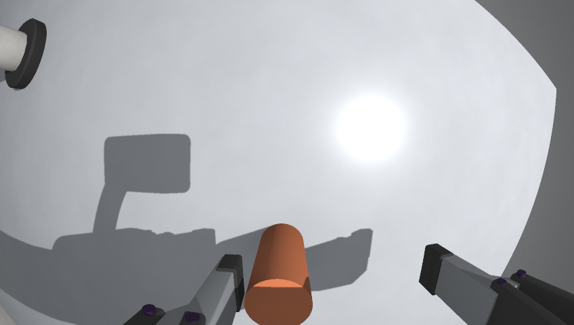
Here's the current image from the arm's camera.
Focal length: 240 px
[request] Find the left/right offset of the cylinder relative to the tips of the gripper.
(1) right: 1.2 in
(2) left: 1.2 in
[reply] (2)
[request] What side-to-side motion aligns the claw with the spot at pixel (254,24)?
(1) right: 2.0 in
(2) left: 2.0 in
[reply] (2)
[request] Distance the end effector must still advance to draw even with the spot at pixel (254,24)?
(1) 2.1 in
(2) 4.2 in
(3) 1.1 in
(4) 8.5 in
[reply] (1)
